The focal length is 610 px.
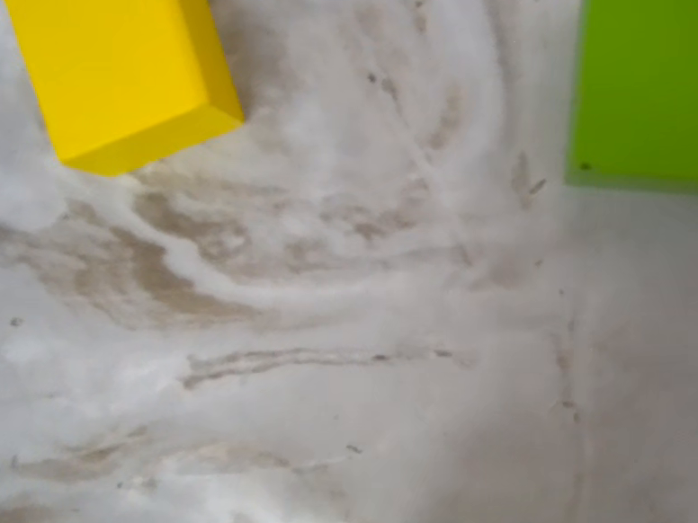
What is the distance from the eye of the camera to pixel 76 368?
0.132 meters

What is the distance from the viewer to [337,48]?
119 millimetres

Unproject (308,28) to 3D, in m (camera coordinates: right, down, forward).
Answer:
(-0.006, -0.039, 0.121)

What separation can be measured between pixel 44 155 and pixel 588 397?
115 millimetres

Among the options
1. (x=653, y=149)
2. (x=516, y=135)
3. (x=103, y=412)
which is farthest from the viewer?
(x=103, y=412)

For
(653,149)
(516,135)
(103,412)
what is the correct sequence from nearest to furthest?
(653,149) → (516,135) → (103,412)

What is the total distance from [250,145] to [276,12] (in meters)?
0.023

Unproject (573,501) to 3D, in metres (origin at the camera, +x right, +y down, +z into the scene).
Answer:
(0.043, 0.043, 0.105)

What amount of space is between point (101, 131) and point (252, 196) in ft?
0.085

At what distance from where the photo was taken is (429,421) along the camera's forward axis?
0.113m

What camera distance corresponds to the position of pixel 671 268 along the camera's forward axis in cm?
10.2

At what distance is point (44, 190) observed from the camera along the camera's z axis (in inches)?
5.29

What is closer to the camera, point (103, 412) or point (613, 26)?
point (613, 26)

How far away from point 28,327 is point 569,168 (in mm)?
111

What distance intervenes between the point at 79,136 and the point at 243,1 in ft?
0.122

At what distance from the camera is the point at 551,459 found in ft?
0.350

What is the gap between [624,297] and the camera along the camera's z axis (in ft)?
0.342

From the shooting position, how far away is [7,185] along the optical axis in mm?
136

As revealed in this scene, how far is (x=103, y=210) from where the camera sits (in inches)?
5.16

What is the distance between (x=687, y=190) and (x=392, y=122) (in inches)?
2.10

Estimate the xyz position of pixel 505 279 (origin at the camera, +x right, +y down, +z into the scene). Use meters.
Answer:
(0.030, 0.003, 0.110)

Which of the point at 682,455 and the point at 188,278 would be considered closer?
the point at 682,455
